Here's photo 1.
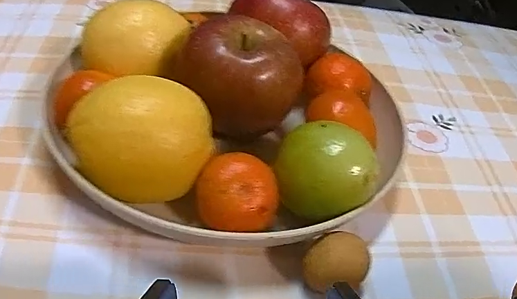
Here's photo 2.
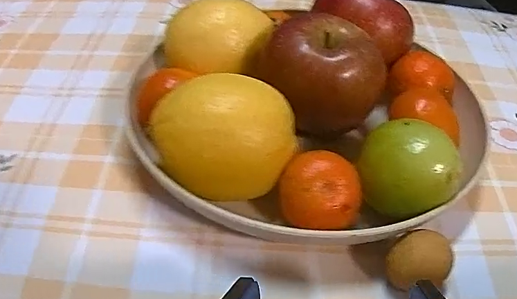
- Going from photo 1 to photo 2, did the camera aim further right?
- no
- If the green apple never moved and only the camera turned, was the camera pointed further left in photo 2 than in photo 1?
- yes
